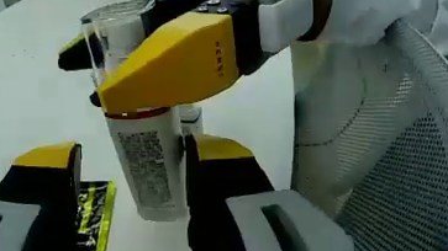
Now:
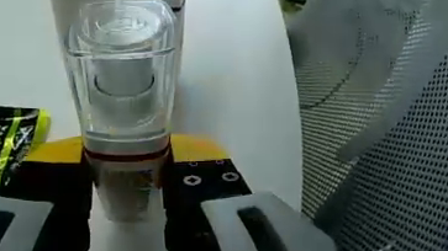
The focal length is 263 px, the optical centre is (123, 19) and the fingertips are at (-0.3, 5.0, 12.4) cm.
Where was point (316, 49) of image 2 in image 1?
[318, 105]
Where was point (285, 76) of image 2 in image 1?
[286, 131]
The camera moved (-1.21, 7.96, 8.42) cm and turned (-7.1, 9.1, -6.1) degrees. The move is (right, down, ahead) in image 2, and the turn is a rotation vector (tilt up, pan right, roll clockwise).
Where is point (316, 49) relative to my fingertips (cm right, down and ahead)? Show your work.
Match in image 1: (318, 105)
Lens distortion: too large to triangulate
Estimated depth ~ 23.1 cm
Right of the camera ~ 21.4 cm
Down from the camera ~ 3.3 cm
From the fingertips = (right, down, depth) - fingertips = (21.4, 3.3, 23.1) - (-0.3, 5.0, 12.4) = (21.7, -1.7, 10.7) cm
If I closed now, would that point be between the fingertips? no
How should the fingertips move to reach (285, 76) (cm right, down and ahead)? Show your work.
Match in image 1: (286, 131)
Lens distortion: too large to triangulate
Estimated depth ~ 21.3 cm
Right of the camera ~ 15.6 cm
Down from the camera ~ 5.5 cm
From the fingertips = (right, down, depth) - fingertips = (15.6, 5.5, 21.3) - (-0.3, 5.0, 12.4) = (15.9, 0.5, 8.9) cm
If I closed now, would that point be between the fingertips? no
